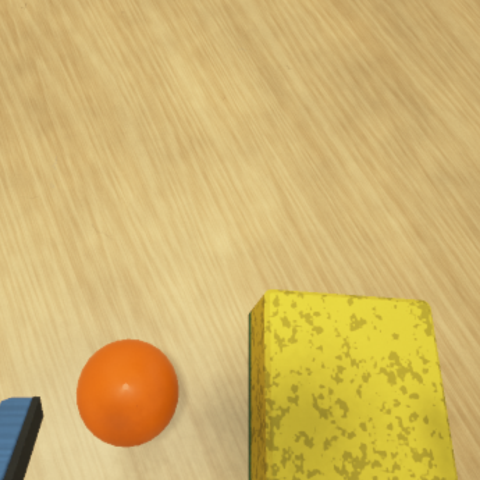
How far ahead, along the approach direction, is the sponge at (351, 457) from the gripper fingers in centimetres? 4.5
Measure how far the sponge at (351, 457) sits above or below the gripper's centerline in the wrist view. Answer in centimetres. down 7.5
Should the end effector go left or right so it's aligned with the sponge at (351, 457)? right
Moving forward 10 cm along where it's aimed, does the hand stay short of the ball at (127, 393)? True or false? false
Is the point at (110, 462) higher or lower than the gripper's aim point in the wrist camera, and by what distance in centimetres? down 10.4
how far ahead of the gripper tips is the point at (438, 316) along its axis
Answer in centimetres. 12.1
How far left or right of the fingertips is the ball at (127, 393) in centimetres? left 4.4
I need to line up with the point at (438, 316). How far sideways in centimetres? right 10.9
